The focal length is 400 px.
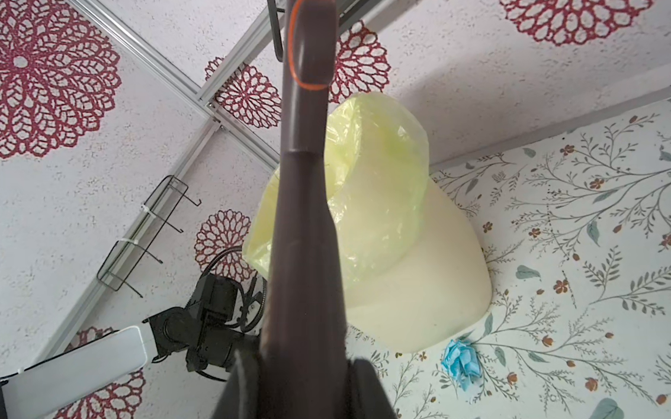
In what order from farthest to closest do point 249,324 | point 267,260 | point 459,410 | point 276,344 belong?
point 249,324
point 459,410
point 267,260
point 276,344

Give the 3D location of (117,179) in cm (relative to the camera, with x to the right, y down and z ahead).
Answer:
(-47.4, -6.3, 82.4)

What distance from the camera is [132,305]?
82.1cm

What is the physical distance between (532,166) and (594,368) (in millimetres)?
280

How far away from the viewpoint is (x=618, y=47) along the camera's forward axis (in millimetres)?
526

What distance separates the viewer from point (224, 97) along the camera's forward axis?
93.1cm

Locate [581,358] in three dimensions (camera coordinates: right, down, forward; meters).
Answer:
(0.239, 0.133, 0.432)

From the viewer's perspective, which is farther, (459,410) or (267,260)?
(459,410)

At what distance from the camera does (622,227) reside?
46.7 cm

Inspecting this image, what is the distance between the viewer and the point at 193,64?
0.868 m

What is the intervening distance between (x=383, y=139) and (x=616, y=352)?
0.952 ft

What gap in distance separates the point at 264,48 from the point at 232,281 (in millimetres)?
420

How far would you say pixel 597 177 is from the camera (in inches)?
20.51

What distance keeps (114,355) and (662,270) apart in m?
0.640

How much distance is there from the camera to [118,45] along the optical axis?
33.65 inches

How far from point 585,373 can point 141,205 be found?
2.637 ft

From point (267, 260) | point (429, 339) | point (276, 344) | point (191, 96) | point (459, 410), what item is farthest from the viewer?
point (191, 96)

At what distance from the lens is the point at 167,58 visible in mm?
886

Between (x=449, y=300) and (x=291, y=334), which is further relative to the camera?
(x=449, y=300)

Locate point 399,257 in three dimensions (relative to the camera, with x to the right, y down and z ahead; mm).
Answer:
(67, 46, 448)

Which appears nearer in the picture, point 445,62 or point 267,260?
point 267,260

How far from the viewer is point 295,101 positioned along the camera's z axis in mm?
122

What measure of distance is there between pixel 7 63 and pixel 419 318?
0.885m
